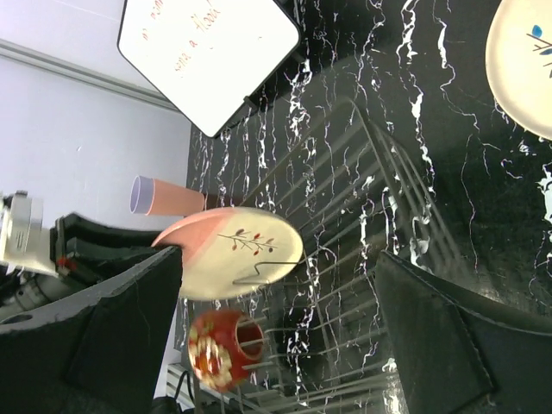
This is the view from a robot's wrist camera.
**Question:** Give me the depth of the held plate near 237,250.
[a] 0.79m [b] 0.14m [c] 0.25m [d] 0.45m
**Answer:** d

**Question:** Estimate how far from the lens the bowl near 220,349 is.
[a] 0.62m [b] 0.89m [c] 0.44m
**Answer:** c

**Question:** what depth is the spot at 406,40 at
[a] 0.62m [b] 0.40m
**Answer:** b

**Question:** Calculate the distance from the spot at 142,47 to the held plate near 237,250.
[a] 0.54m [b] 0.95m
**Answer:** a

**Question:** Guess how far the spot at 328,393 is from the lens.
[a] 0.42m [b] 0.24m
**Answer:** a

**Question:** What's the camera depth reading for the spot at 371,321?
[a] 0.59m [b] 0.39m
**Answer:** b

